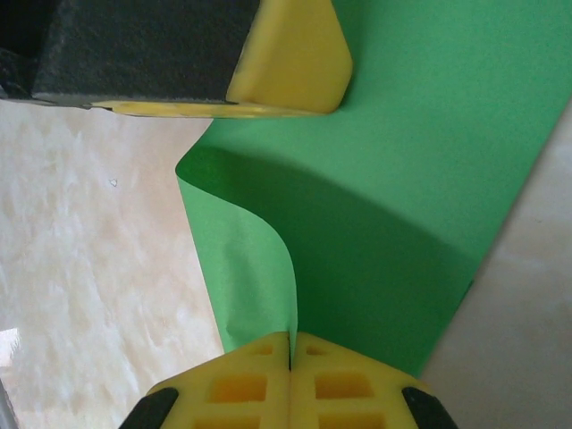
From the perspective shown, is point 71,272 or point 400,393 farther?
point 71,272

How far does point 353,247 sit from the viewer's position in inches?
3.76

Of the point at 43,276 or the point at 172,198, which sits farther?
the point at 43,276

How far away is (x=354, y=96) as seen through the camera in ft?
0.314

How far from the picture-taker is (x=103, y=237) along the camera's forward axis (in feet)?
0.560

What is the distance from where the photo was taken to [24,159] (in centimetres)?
22.7

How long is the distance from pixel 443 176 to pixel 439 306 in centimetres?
3.1

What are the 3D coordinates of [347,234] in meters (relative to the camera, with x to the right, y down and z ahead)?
(0.017, 0.004, 0.096)

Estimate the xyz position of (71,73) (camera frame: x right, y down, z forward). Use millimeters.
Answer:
(-39, -26, 63)

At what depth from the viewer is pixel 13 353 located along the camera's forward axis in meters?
0.225

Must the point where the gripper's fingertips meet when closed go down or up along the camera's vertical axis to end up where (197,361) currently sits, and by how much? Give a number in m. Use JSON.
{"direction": "down", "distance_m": 0.018}

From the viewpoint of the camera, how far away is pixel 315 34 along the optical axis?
76 mm

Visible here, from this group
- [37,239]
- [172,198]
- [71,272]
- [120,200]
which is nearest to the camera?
[172,198]

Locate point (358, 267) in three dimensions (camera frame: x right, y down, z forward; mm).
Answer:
(20, 13, 94)

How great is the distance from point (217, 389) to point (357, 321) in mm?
42

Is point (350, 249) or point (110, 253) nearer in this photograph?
point (350, 249)

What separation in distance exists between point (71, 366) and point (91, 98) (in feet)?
0.568

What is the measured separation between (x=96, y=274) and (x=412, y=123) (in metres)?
0.161

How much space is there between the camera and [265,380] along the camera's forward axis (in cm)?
6.8

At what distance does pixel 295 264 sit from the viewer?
105mm

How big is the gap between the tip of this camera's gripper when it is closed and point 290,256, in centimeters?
2.7

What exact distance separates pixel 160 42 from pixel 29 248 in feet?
0.701

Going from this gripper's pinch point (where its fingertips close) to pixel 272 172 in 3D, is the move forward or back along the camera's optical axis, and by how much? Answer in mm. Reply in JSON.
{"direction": "forward", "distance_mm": 18}

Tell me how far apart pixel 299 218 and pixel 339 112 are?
32 mm

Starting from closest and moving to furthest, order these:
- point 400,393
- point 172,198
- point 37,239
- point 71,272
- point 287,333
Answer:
point 400,393 < point 287,333 < point 172,198 < point 71,272 < point 37,239

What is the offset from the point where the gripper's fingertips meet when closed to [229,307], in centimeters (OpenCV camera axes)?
(-2.0, -0.5, 2.4)

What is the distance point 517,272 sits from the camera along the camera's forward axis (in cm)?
7.7
